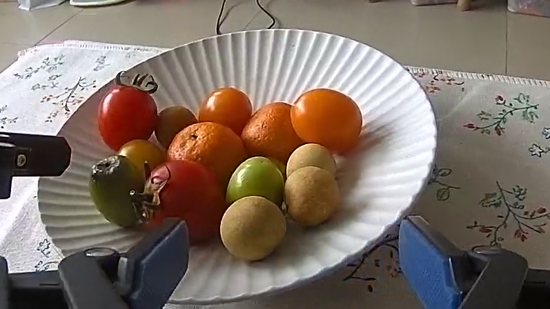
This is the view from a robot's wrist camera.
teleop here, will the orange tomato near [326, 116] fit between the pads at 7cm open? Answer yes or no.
Yes.
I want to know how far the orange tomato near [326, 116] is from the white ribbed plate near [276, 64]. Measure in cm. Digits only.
8.7
